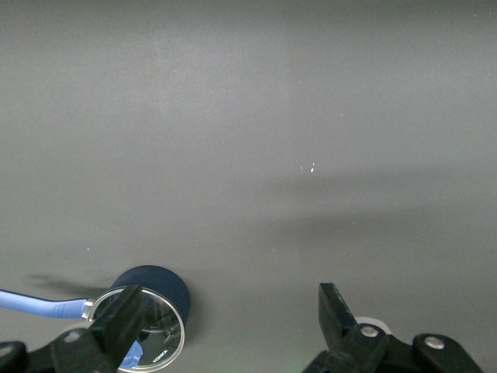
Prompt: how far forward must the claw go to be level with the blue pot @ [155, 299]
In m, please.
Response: 0.350 m in the pointing direction.

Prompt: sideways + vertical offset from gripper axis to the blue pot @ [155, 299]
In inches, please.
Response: Shift 6.2 in to the left and 6.4 in down.

